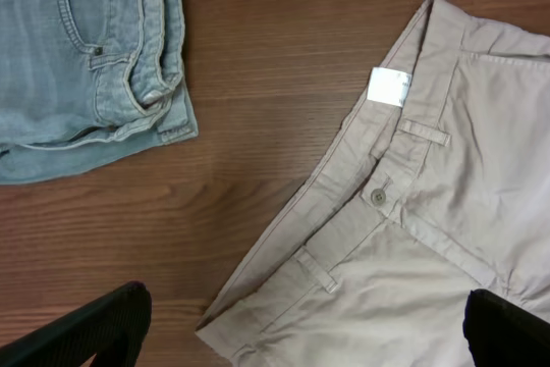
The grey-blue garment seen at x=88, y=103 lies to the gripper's left.
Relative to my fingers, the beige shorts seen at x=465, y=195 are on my right.
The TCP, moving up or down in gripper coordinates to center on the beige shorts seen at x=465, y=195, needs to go 9.9 cm down.
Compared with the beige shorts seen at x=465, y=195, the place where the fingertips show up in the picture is lower.
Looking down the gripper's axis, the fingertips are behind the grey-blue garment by 22.3 cm.
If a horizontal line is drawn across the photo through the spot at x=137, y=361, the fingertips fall above it.
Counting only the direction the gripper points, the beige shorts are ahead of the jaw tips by 25.3 cm.
